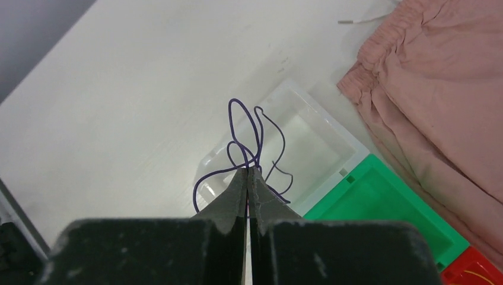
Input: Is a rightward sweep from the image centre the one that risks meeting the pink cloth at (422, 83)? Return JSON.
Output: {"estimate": "yes"}
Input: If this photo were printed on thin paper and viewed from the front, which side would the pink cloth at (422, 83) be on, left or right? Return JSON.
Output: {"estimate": "right"}
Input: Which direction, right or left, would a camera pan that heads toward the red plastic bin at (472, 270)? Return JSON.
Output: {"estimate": "right"}
